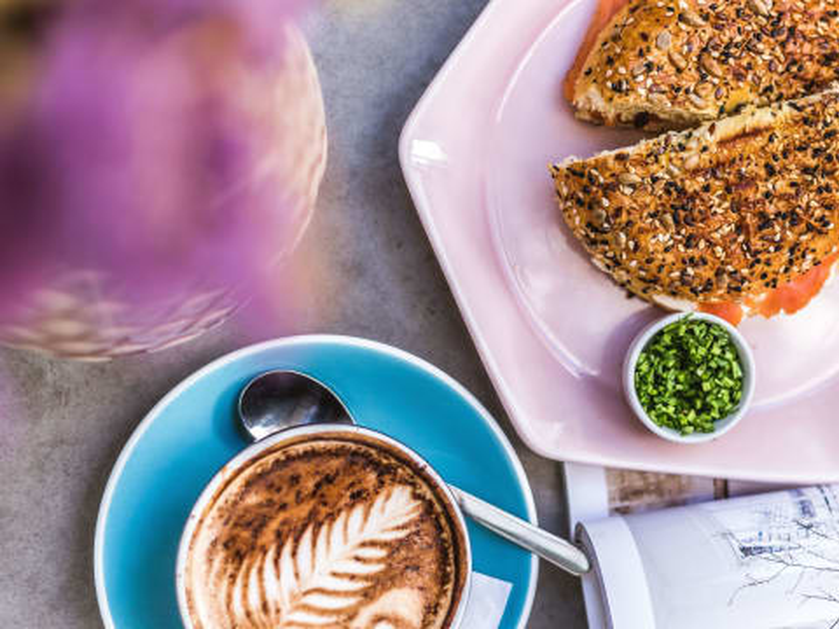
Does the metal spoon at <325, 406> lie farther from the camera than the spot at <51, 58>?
yes

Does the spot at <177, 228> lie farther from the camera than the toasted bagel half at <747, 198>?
no

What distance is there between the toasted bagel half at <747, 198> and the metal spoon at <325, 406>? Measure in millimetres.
153 mm

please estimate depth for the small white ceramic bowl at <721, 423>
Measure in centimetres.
45.8 cm

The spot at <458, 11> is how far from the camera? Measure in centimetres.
47.0 cm

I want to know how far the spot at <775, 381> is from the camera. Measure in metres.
0.486 m

